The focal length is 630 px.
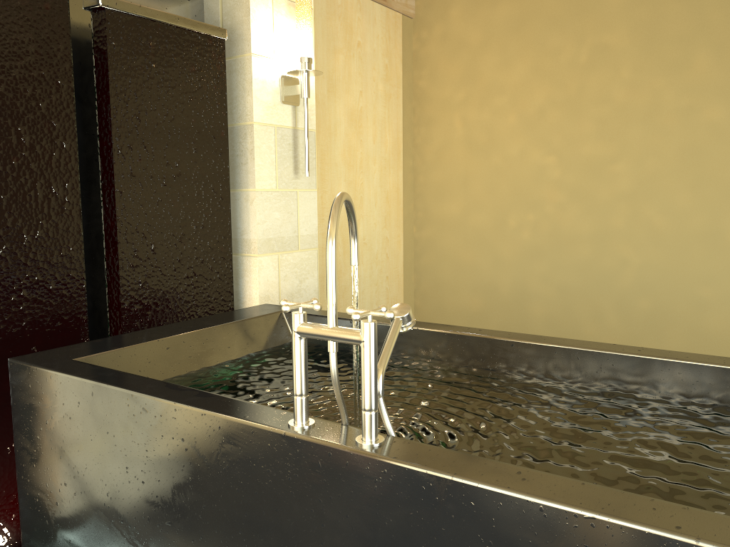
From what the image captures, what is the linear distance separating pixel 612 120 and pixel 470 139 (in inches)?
38.4

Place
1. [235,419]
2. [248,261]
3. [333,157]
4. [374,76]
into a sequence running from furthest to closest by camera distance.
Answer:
[374,76], [333,157], [248,261], [235,419]

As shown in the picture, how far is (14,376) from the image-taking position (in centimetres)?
179

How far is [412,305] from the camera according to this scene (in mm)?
4925

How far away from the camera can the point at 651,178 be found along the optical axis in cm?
390

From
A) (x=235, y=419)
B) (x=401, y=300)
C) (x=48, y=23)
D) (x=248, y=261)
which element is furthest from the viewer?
(x=401, y=300)

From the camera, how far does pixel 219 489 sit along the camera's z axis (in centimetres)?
134

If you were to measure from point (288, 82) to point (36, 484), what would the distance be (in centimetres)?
207

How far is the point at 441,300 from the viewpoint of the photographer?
4.80 m

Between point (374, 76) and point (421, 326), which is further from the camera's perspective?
point (374, 76)

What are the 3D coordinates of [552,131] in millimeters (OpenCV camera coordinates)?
(1248, -884, 4215)

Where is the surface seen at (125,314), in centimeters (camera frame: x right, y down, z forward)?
(-92, 19, 243)

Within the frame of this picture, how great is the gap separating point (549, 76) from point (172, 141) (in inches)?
106

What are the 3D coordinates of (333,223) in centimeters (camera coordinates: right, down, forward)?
(-6, -7, 118)

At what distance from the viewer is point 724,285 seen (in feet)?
12.2

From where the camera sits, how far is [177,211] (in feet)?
8.56

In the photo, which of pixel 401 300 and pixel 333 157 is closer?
pixel 333 157

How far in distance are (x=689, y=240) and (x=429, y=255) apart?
5.84 feet

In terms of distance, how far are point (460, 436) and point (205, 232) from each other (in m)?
1.65

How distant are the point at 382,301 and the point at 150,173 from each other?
92.6 inches

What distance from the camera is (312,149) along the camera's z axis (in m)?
3.29

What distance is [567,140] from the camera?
13.7 ft

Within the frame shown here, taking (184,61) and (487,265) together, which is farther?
(487,265)
